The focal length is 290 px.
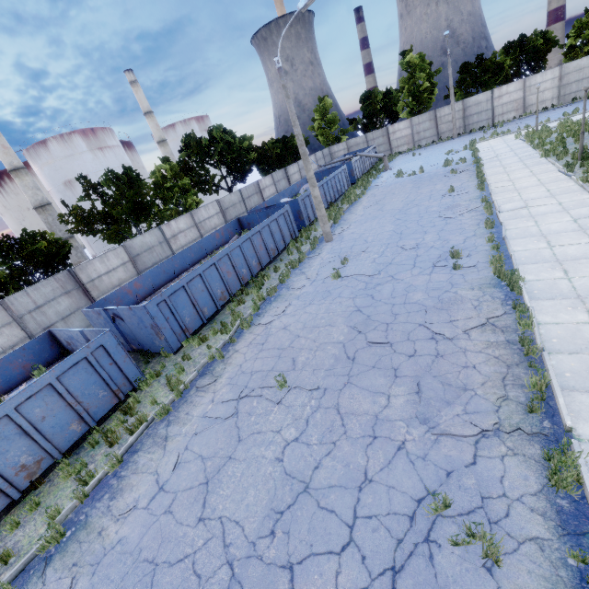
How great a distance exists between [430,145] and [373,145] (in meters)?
7.19

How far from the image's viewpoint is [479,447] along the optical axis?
4922 millimetres

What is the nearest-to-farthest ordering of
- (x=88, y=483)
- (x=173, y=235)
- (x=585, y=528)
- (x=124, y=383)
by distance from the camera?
(x=585, y=528), (x=88, y=483), (x=124, y=383), (x=173, y=235)

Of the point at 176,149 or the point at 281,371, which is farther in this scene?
the point at 176,149

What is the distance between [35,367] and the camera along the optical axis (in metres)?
10.8

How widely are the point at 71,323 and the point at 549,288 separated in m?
18.7

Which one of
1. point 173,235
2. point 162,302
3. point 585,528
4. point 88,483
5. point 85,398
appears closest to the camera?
point 585,528

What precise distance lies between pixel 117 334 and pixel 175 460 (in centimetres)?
734

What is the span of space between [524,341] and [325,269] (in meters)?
8.38

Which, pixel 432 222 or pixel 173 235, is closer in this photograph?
pixel 432 222

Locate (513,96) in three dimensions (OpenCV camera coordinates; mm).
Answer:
(24362, -22013, 32688)

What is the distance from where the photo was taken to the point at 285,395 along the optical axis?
745cm

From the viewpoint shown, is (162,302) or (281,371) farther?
(162,302)

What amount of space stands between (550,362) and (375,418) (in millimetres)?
3652

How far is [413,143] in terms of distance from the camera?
3881cm

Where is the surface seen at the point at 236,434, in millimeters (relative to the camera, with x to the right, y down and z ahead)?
(-1338, 3265, 6852)

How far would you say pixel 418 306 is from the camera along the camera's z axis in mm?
8852

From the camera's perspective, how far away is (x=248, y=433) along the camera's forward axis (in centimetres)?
677

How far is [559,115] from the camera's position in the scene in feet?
89.4

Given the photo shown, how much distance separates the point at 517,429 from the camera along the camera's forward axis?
4.96 metres

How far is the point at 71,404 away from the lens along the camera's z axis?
8086mm

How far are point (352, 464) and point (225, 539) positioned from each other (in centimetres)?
250

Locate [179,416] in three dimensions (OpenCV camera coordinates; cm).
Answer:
(-317, 334, 807)
